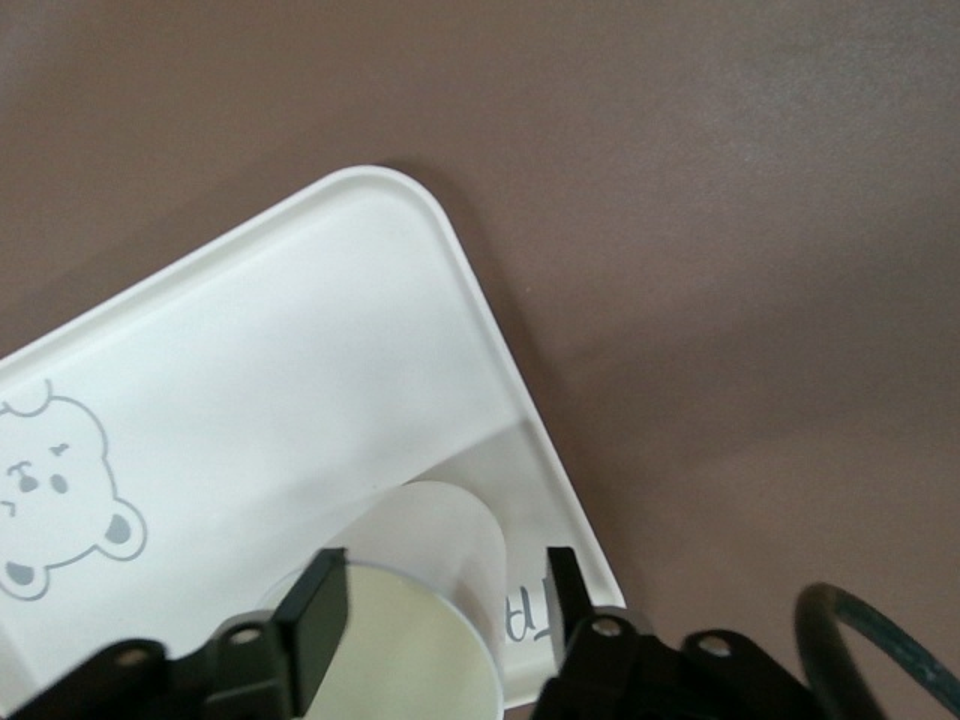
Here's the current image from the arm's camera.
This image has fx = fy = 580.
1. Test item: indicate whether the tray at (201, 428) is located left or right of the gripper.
left
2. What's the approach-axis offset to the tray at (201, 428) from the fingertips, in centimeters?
around 8.5 centimeters
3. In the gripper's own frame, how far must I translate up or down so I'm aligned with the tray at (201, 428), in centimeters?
2.2 centimeters up
